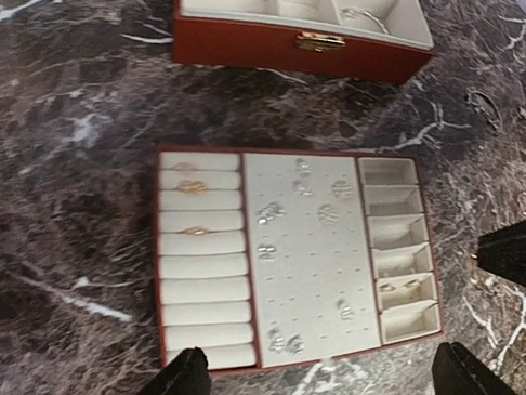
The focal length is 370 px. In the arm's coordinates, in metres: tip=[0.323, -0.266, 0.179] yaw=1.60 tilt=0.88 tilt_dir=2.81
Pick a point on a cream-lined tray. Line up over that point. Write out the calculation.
Cream-lined tray: pixel (296, 260)
Spot straight below the gripper: (234, 335)
Gap right in the image ~ 0.041 m
Gap up in the image ~ 0.052 m
Image right, in the arm's axes = (cos(yaw), sin(yaw)) = (cos(1.60), sin(1.60)) = (-0.029, 1.000)
Image up, in the arm's axes = (-sin(yaw), cos(yaw)) = (-1.000, -0.029)
Move = gap right * image right + gap up * image up = 0.041 * (-0.029, 1.000) + 0.052 * (-1.000, -0.029) = (-0.053, 0.039) m
New position = tip + move = (0.323, -0.266) + (-0.053, 0.039) = (0.270, -0.227) m
Distance to move = sqrt((-0.053)**2 + 0.039**2) = 0.066 m
Lined up before moving (within 0.02 m)? 0.066 >= 0.02, so no
